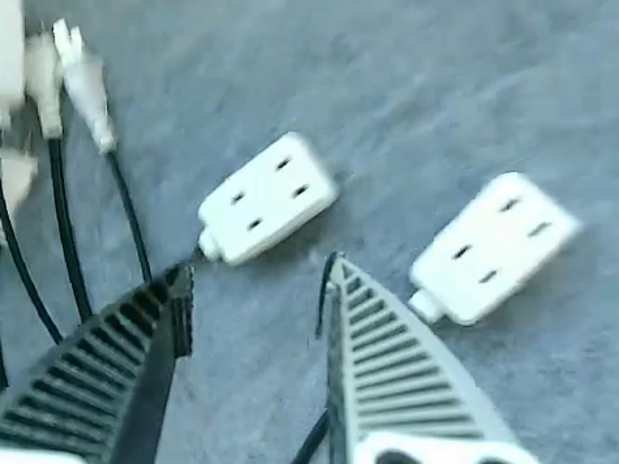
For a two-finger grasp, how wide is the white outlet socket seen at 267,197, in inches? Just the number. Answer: 1.3
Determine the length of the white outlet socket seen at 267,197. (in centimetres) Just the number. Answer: 6.0
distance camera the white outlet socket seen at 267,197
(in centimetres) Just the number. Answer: 22.4
